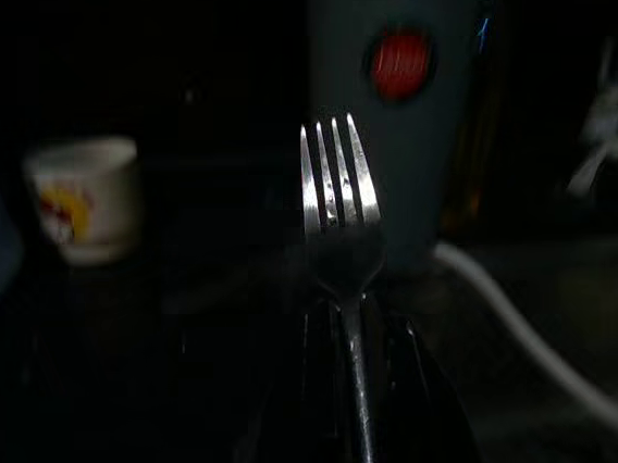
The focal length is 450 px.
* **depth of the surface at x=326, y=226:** 12 cm
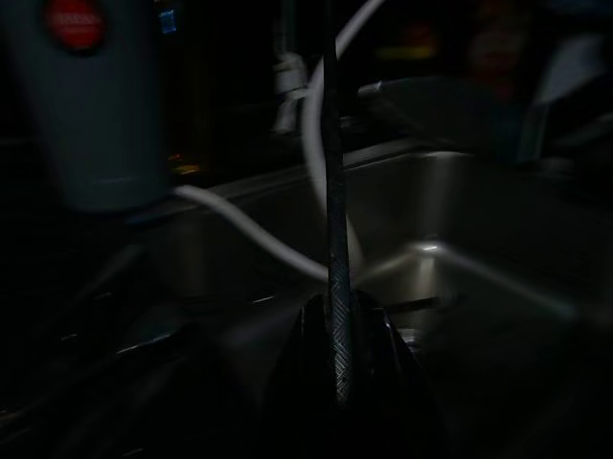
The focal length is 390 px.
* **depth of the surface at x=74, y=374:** 19 cm
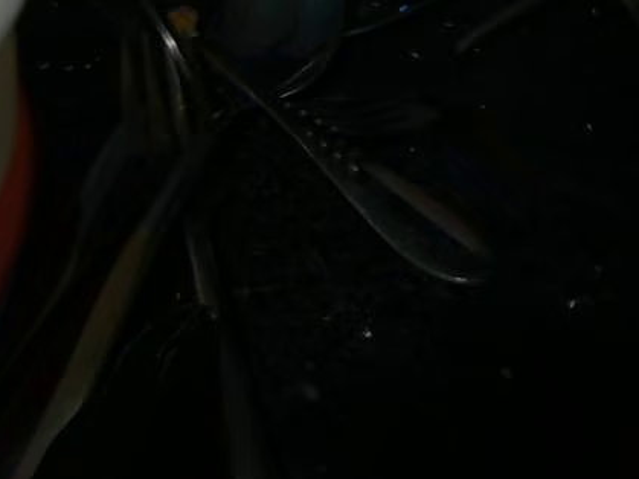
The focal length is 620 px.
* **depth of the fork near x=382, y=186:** 13 cm
